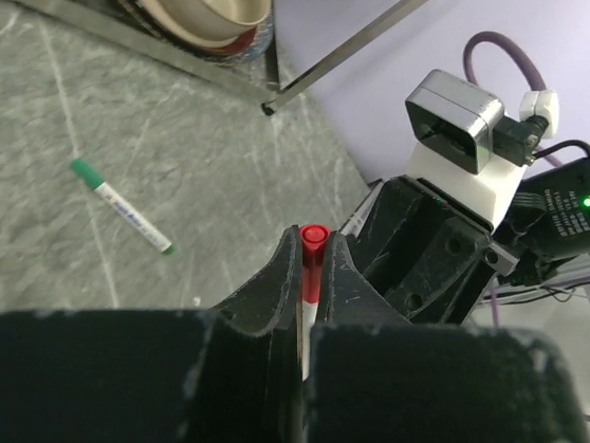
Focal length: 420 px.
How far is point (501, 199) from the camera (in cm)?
20.7
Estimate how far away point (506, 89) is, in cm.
66.7
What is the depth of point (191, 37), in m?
0.492
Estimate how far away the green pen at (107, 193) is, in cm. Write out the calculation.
Physical size ≈ 12.3 cm
Opposite edges: (73, 161), (171, 253)
Size in pixels = sqrt((171 - 73)^2 + (253 - 161)^2) = 134 px
Depth = focal length * physical size / size in pixels = 420 * 12.3 / 134 = 38.6 cm
